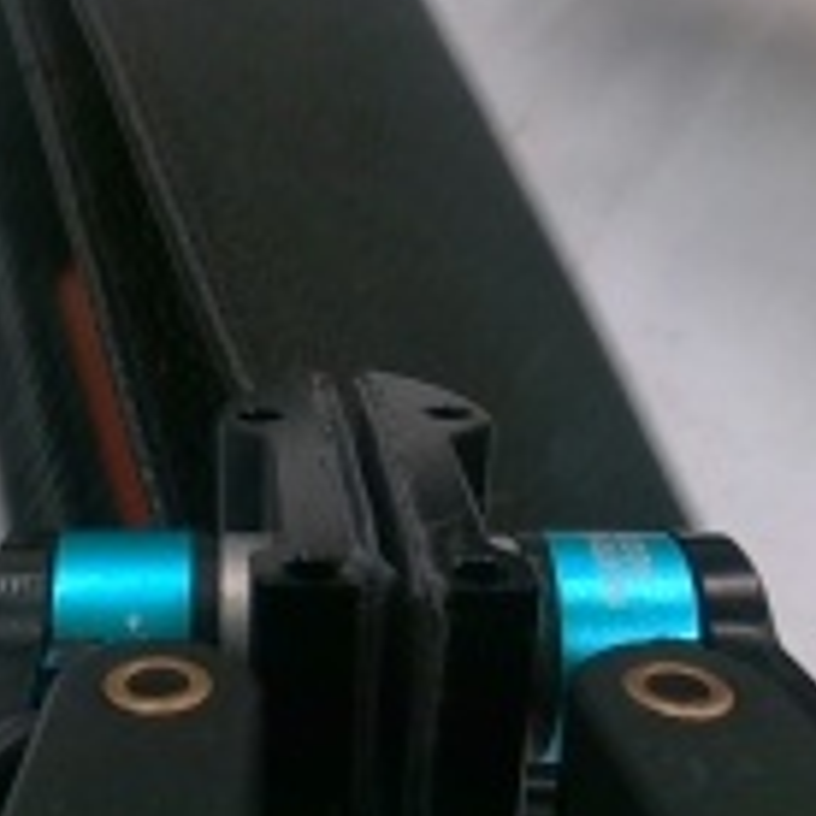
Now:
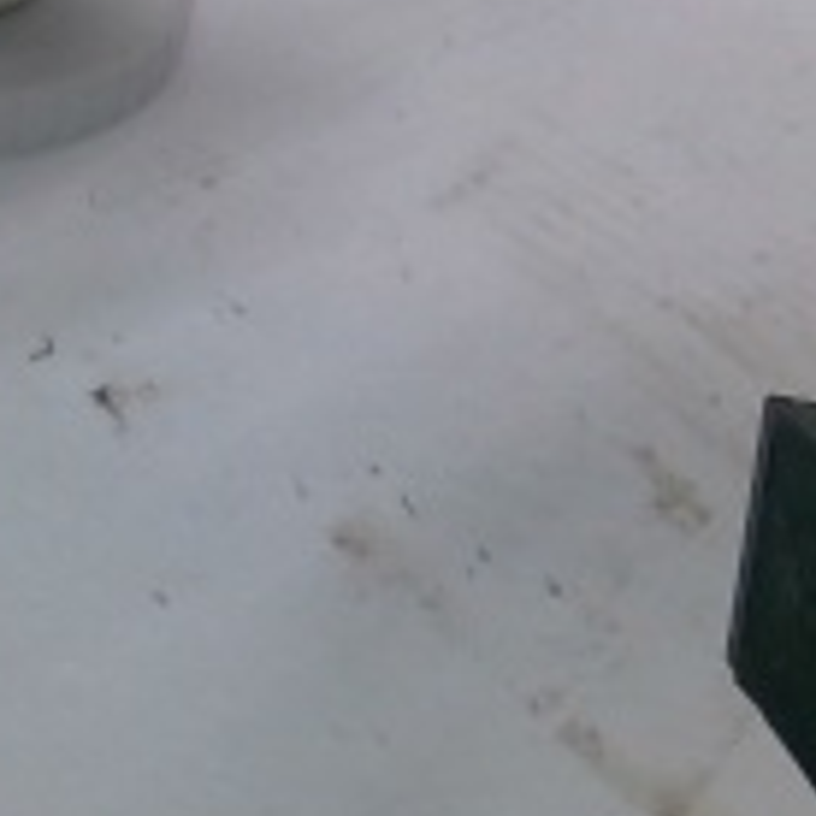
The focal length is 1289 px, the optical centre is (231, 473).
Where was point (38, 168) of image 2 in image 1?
out of view
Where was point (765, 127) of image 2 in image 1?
out of view
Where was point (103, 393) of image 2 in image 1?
out of view
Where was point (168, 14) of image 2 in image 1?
out of view
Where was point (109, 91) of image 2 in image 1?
out of view
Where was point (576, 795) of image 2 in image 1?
out of view
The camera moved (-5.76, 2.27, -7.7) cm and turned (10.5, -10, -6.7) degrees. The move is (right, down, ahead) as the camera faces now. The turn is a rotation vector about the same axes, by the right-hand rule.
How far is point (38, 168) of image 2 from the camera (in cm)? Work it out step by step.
Same point in image 1: out of view, so can't triangulate
Depth ≈ 27.6 cm
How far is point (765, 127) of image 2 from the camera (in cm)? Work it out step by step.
Same point in image 1: out of view, so can't triangulate
Depth ≈ 39.1 cm
